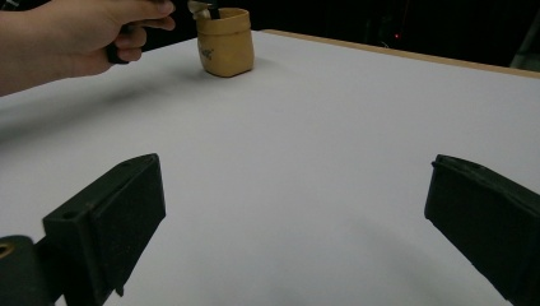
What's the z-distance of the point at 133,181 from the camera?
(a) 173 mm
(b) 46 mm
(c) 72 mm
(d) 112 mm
(c)
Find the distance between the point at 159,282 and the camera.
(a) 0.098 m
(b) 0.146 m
(b)
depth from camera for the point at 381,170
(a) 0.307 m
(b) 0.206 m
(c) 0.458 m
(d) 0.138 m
(b)
